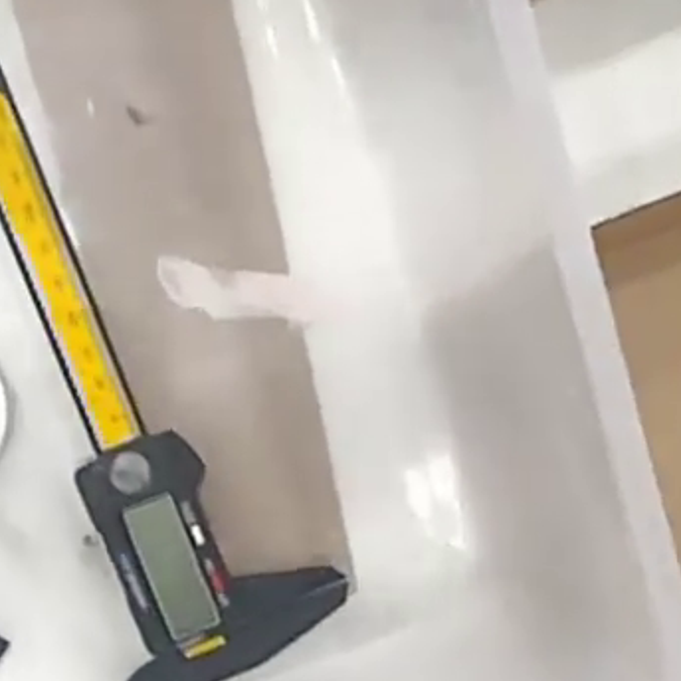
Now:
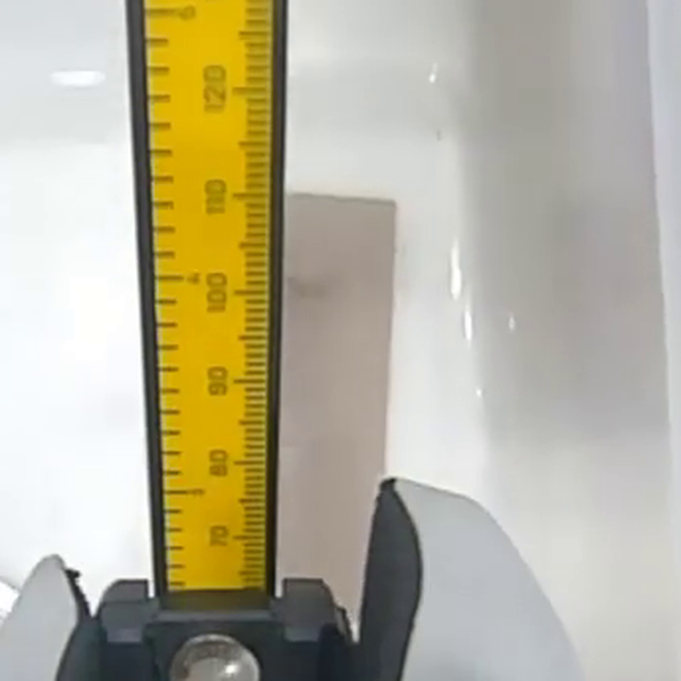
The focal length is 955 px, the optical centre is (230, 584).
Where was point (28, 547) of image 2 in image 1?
out of view
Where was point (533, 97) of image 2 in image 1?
out of view
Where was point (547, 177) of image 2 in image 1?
out of view
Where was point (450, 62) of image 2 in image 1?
out of view
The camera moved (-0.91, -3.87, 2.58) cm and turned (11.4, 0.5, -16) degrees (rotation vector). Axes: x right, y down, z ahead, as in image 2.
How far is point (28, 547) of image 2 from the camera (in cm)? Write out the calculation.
Match in image 1: out of view, so can't triangulate
Depth: about 25.4 cm
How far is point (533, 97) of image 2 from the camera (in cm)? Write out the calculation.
Match in image 1: out of view, so can't triangulate
Depth: about 21.7 cm
